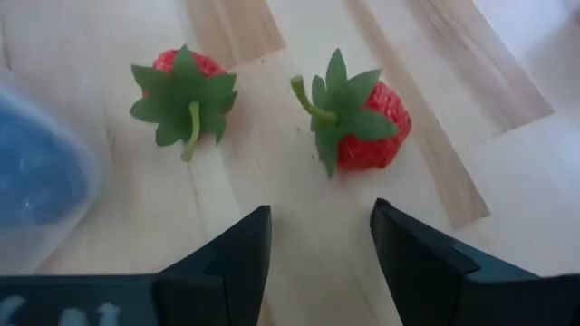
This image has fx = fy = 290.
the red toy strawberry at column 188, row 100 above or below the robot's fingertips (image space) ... Above
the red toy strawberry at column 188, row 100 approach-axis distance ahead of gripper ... 0.7 cm
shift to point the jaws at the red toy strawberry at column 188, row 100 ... Left 4.7 cm; up 4.2 cm
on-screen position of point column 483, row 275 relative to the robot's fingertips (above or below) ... Below
